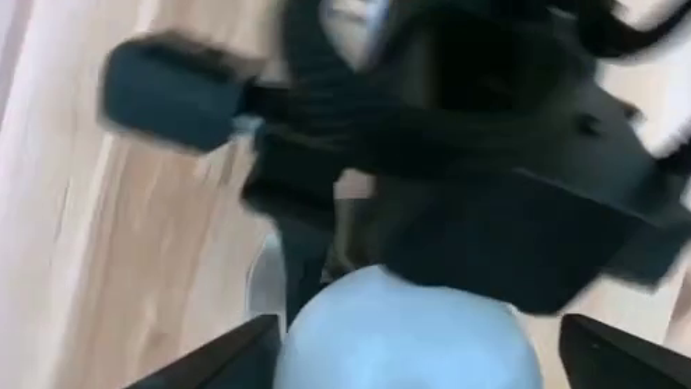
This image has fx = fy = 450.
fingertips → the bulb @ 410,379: 2.5cm
